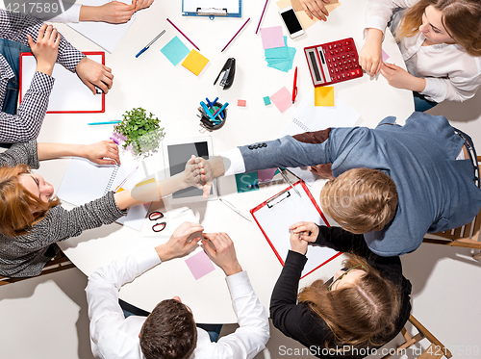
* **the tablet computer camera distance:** 1.48 meters
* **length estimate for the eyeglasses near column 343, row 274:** 0.15 meters
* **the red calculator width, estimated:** 0.15 meters
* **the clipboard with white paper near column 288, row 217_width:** 0.23 meters
